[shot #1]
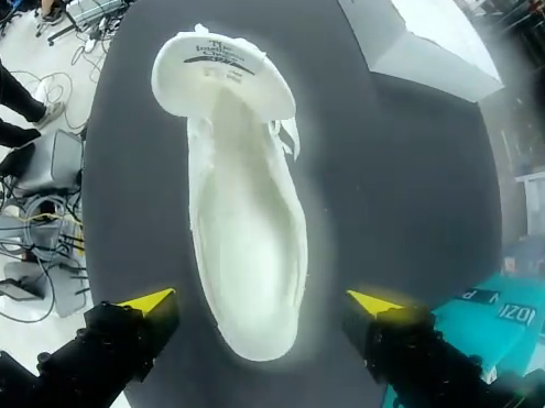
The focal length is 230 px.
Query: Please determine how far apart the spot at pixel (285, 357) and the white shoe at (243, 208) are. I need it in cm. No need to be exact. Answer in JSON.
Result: {"answer_cm": 20}
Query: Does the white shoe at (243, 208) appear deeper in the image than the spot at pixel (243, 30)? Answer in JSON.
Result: {"answer": false}
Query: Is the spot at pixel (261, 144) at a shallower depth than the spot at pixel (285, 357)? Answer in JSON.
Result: {"answer": true}
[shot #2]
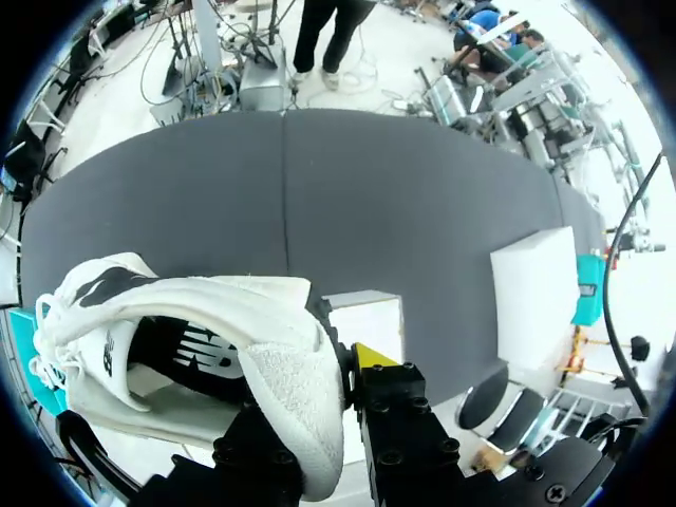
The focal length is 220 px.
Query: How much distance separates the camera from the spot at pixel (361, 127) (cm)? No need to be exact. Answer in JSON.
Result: {"answer_cm": 40}
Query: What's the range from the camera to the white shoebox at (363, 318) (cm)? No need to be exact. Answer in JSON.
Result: {"answer_cm": 28}
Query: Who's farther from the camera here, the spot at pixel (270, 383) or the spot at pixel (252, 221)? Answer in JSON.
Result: {"answer": "spot at pixel (252, 221)"}
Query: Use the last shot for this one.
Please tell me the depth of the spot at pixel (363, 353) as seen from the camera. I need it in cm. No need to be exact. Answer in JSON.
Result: {"answer_cm": 10}
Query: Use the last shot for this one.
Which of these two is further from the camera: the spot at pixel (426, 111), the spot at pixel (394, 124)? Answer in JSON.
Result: {"answer": "spot at pixel (426, 111)"}
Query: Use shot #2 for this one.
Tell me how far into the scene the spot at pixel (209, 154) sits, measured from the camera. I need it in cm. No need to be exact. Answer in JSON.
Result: {"answer_cm": 33}
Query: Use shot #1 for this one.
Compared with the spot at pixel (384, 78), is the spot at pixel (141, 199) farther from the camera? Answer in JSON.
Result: {"answer": false}
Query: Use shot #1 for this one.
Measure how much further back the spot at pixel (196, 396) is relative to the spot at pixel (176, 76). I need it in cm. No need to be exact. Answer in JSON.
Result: {"answer_cm": 12}
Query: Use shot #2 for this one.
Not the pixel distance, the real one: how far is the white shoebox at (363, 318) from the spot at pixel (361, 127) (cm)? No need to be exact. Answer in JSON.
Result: {"answer_cm": 37}
